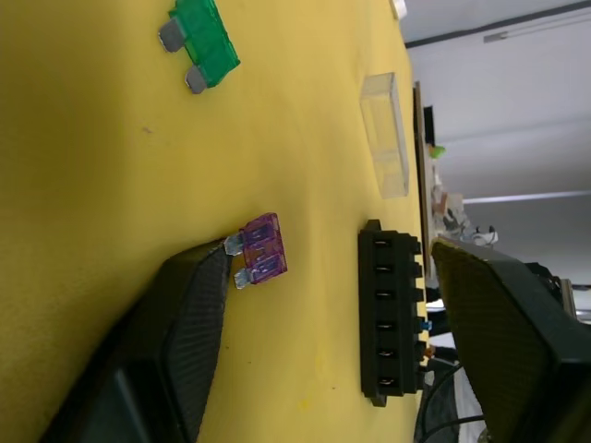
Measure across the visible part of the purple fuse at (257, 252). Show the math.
Actual size ≈ 1.7 cm
Edge pixels: (251, 222), (263, 281)
Size in pixels = √((263 − 251)² + (281 − 222)²) = 60 px
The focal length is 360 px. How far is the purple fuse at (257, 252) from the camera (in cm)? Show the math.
Distance from the camera = focal length × actual size / size in pixels = 360 × 1.7 / 60 = 10.2 cm
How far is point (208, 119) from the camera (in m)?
0.091
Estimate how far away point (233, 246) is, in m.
0.093
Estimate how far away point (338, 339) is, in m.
0.170
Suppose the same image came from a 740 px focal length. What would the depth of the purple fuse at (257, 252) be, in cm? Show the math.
Distance from the camera = focal length × actual size / size in pixels = 740 × 1.7 / 60 = 21.0 cm
